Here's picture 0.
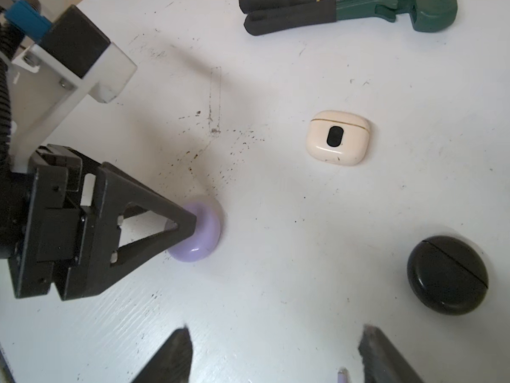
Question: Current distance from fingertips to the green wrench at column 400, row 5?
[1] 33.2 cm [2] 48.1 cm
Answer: 1

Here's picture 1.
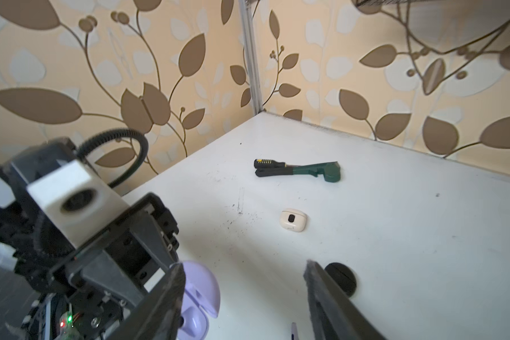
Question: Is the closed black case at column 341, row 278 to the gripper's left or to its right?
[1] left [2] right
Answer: 2

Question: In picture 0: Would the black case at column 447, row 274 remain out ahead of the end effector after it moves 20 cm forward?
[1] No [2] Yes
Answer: 1

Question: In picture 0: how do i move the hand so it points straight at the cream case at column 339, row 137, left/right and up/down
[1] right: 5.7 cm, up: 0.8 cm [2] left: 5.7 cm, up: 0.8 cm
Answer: 1

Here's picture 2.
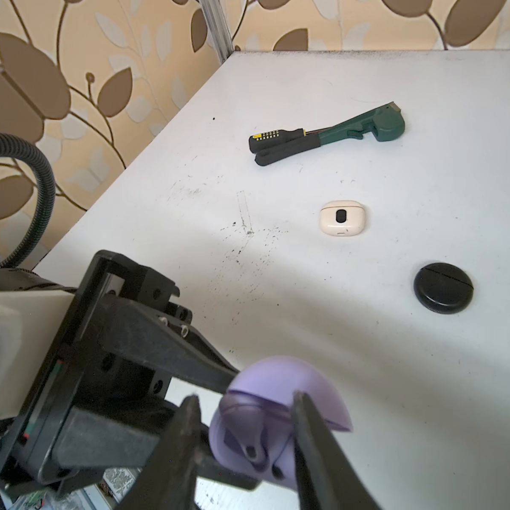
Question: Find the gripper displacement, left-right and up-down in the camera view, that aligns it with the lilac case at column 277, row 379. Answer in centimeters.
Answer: right: 1.2 cm, up: 0.2 cm

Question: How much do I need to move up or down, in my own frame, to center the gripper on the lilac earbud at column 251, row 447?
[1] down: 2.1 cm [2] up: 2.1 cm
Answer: 1

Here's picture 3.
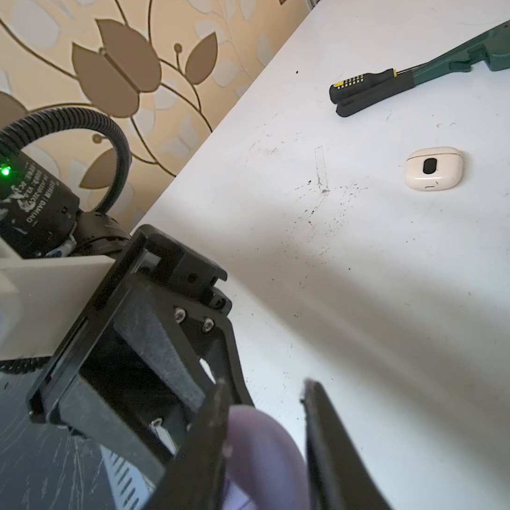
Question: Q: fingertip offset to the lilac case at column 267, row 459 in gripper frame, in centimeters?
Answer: right: 0.2 cm, down: 1.3 cm, back: 0.8 cm

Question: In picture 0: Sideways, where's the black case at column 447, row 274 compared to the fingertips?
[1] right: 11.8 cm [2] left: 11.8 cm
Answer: 1

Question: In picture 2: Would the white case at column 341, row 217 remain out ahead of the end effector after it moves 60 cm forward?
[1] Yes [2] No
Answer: 2

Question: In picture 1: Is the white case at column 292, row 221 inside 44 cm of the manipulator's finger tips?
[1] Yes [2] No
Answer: 1

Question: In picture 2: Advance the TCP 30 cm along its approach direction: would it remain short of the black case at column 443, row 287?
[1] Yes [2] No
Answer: 2

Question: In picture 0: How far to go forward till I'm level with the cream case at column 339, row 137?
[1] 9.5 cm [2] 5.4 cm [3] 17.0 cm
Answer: 3

